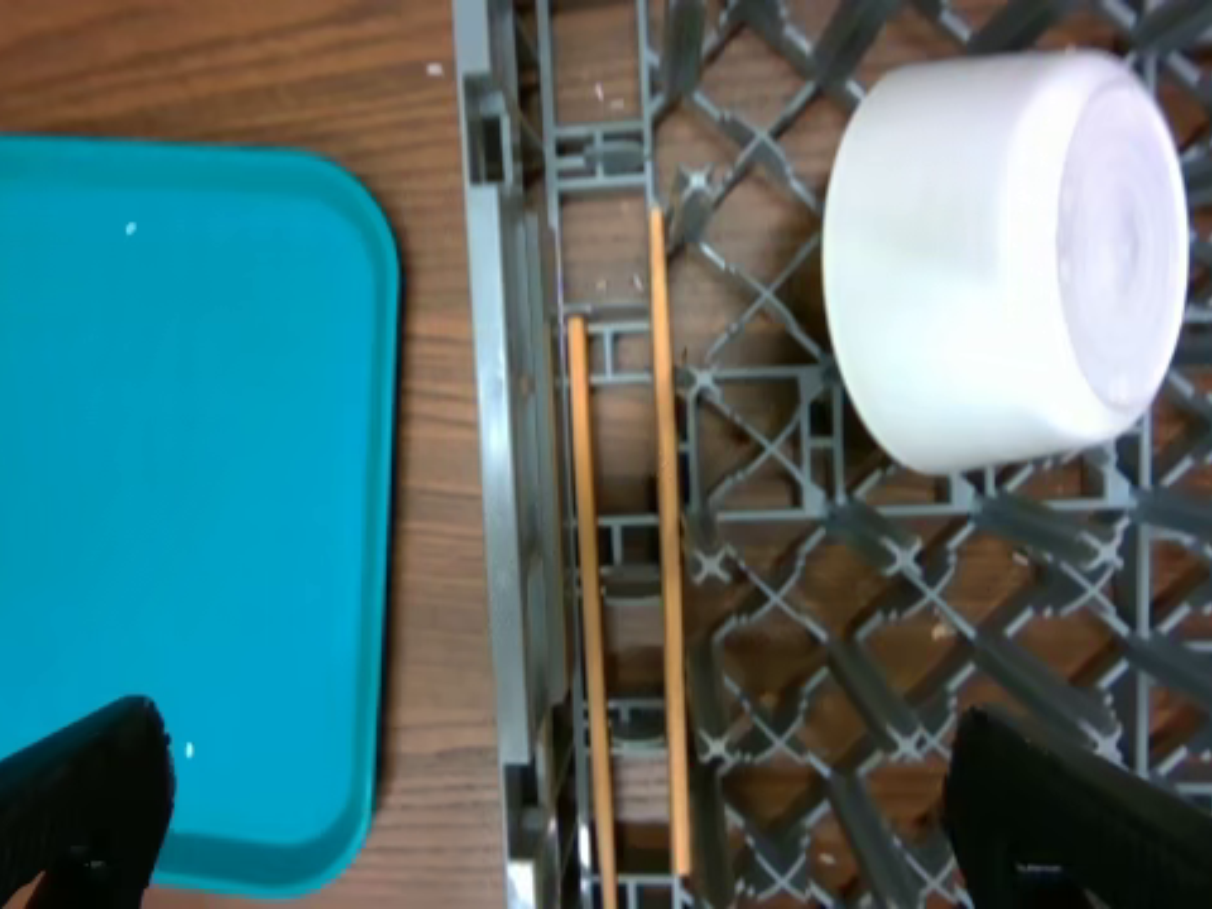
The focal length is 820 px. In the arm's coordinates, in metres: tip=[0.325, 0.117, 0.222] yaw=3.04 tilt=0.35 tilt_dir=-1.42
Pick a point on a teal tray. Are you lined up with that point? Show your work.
Teal tray: at (122, 299)
Spot straight below the gripper: (612, 491)
Offset right in the image ~ -0.204 m
Offset up in the image ~ 0.075 m
Image right, in the arm's axes = (cos(yaw), sin(yaw)) = (cos(3.04), sin(3.04)) = (-0.995, 0.101)
Image up, in the arm's axes = (-sin(yaw), cos(yaw)) = (-0.101, -0.995)
Move = offset right * image right + offset up * image up = -0.204 * (-0.995, 0.101) + 0.075 * (-0.101, -0.995) = (0.195, -0.095) m
New position = tip + move = (0.325, 0.117) + (0.195, -0.095) = (0.520, 0.022) m
Distance to move = sqrt(0.195**2 + (-0.095)**2) = 0.217 m
Lined up (within 0.02 m)? 0.217 >= 0.02, so no
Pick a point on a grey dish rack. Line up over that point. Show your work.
Grey dish rack: at (1114, 589)
Spot straight below the gripper: (612, 491)
Offset right in the image ~ 0.183 m
Offset up in the image ~ -0.033 m
Image right, in the arm's axes = (cos(yaw), sin(yaw)) = (cos(3.04), sin(3.04)) = (-0.995, 0.101)
Image up, in the arm's axes = (-sin(yaw), cos(yaw)) = (-0.101, -0.995)
Move = offset right * image right + offset up * image up = 0.183 * (-0.995, 0.101) + (-0.033) * (-0.101, -0.995) = (-0.179, 0.051) m
New position = tip + move = (0.325, 0.117) + (-0.179, 0.051) = (0.146, 0.168) m
Distance to move = sqrt((-0.179)**2 + 0.051**2) = 0.186 m
Lined up to begin with (within 0.02 m)? 0.186 >= 0.02, so no
